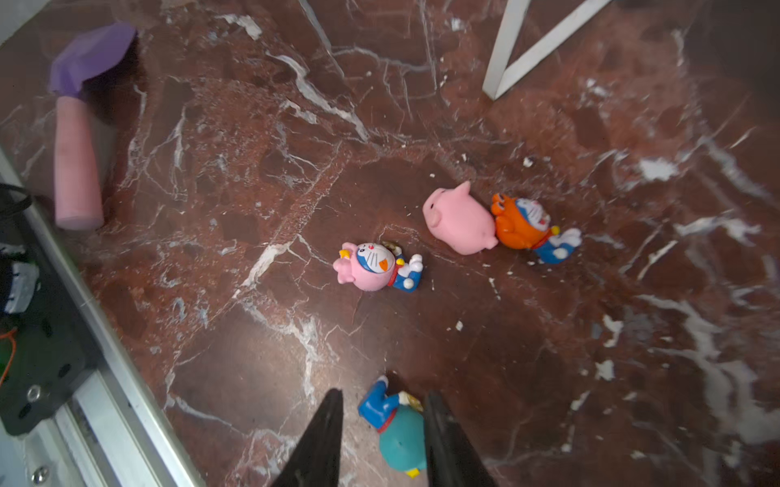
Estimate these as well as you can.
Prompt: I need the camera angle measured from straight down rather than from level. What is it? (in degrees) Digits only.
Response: 14

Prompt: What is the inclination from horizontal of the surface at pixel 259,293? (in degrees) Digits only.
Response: 0

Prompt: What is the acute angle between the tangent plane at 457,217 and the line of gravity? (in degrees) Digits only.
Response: 76

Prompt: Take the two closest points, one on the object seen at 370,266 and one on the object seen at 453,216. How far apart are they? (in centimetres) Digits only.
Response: 1.6

